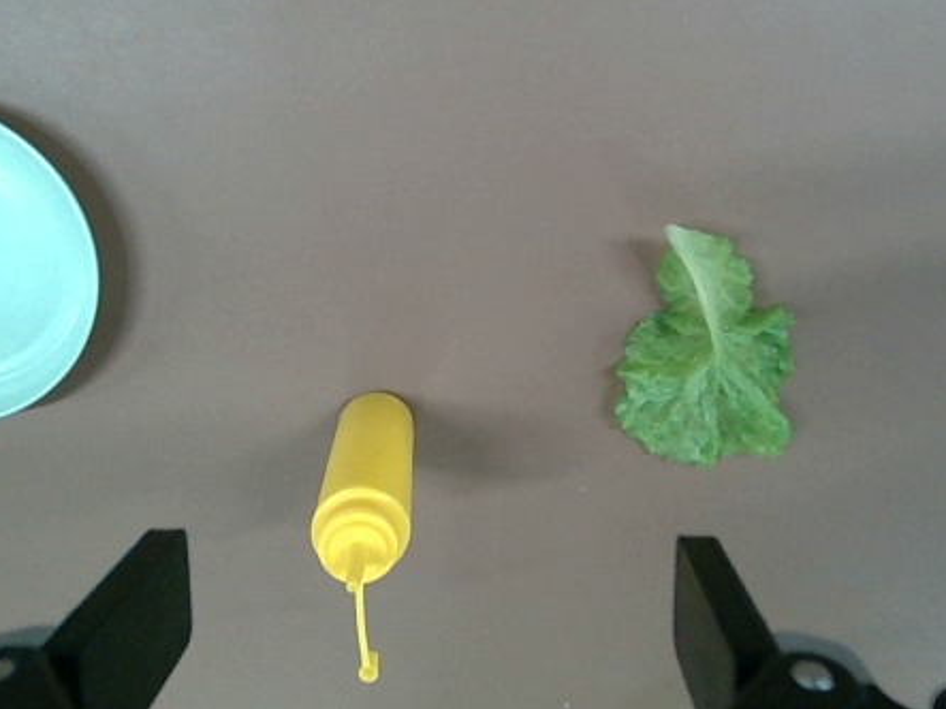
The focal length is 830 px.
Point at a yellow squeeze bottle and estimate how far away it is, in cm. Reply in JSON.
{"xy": [364, 517], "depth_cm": 38.7}
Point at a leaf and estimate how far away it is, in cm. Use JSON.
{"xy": [705, 368], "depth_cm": 50.4}
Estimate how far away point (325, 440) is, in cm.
53.5
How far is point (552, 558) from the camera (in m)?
0.560
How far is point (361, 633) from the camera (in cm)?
39.5
